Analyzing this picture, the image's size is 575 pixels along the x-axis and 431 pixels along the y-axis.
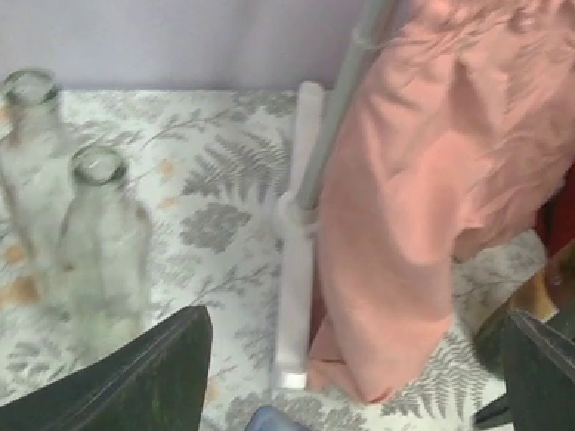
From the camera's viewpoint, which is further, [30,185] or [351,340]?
[351,340]

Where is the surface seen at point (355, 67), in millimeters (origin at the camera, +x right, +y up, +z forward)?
(53, 112, 484)

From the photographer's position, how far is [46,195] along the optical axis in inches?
17.16

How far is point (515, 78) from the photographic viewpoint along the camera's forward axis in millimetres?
431

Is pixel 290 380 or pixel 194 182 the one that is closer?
pixel 290 380

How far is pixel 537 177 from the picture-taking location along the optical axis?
67.2 centimetres

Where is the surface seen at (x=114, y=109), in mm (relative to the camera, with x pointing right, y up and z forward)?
(-183, 113, 717)

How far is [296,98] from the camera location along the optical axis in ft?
2.56

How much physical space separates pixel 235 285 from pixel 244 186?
0.12 metres

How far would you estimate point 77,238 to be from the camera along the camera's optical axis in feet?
1.33

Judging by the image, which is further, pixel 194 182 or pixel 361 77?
pixel 194 182

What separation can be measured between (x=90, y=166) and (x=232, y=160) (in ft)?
1.14

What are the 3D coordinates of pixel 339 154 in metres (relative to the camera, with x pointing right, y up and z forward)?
(0.029, 0.033, 0.351)

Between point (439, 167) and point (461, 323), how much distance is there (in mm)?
315

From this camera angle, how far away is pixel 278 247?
663mm

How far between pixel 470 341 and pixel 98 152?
434 millimetres

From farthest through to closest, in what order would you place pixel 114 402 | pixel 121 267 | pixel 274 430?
1. pixel 121 267
2. pixel 274 430
3. pixel 114 402

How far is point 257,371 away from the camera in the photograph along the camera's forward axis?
586 millimetres

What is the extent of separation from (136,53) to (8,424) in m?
0.66

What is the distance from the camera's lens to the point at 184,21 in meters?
0.67

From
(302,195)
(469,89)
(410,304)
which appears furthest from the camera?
(302,195)

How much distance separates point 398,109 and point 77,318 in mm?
305

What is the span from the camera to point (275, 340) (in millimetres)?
603
